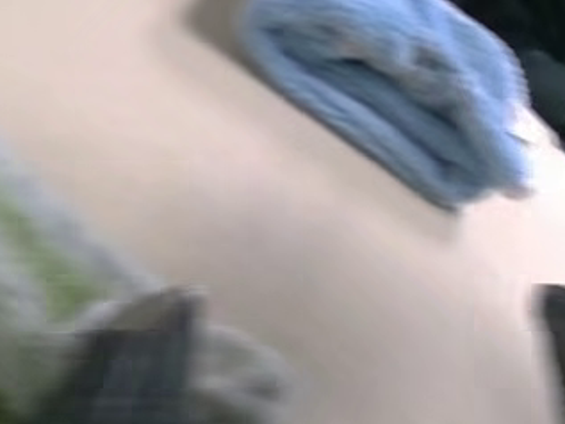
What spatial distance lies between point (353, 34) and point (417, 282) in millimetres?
112

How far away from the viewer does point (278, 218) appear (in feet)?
0.771

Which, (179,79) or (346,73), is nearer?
(179,79)

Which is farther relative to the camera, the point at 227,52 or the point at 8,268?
the point at 227,52

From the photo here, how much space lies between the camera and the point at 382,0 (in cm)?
31.4

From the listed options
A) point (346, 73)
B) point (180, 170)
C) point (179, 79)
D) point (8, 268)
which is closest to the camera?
point (8, 268)

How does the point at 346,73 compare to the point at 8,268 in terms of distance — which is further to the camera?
the point at 346,73

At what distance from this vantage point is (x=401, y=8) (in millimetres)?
324

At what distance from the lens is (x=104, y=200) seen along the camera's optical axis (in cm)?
18.3

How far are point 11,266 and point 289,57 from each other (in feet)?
0.701

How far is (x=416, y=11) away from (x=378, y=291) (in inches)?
7.55

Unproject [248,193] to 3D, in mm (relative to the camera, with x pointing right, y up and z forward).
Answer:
(-11, 6, 234)

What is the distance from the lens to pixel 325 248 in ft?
0.784

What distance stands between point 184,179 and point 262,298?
0.152ft

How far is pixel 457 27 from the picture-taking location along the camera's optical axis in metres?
0.388

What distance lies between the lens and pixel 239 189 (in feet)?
0.762

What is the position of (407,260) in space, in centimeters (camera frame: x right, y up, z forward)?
(4.9, -2.0, 27.3)

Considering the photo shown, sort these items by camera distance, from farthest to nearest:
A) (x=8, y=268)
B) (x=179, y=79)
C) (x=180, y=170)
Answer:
(x=179, y=79) > (x=180, y=170) > (x=8, y=268)

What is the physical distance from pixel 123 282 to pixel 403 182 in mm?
220

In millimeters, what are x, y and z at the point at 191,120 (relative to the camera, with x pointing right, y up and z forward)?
(-32, 32, 246)

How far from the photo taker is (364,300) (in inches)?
9.07

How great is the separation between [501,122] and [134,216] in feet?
0.665

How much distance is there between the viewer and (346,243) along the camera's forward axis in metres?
0.253
